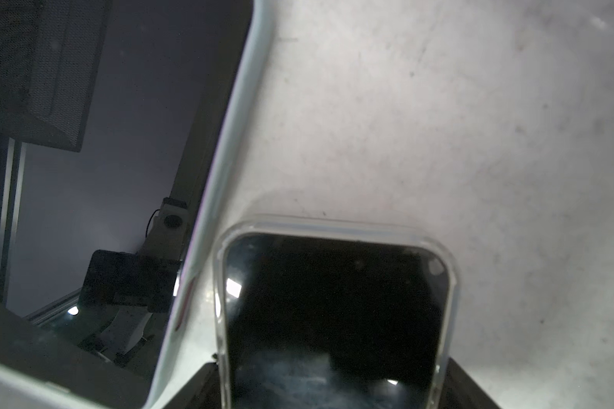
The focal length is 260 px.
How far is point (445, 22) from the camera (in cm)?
7.3
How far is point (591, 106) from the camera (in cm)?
7.7
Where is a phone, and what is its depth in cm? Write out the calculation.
Pixel: (338, 296)
Opposite edges: (218, 340), (449, 340)
Size in the image = 449 - 218 = 231 px
Actual size ~ 7.2 cm
Distance = focal length * actual size / size in the image = 260 * 7.2 / 231 = 8.1 cm
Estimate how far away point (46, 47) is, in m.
0.07
